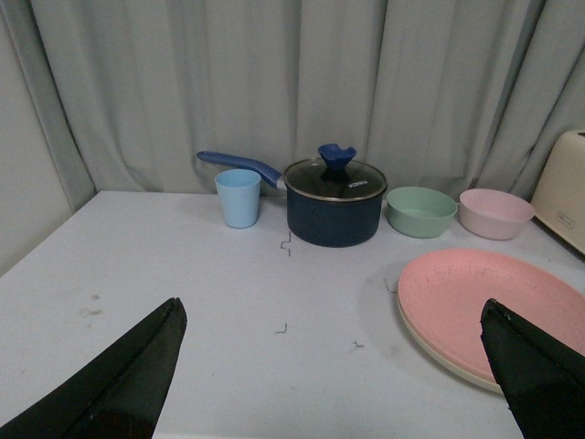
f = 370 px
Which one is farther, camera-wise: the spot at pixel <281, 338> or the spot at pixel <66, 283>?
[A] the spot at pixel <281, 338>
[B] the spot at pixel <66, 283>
B

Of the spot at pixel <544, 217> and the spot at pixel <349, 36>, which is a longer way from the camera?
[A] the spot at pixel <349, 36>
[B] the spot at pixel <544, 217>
B

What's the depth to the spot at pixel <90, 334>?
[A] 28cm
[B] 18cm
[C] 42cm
C

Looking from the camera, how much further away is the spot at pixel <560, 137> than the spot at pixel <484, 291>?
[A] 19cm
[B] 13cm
B

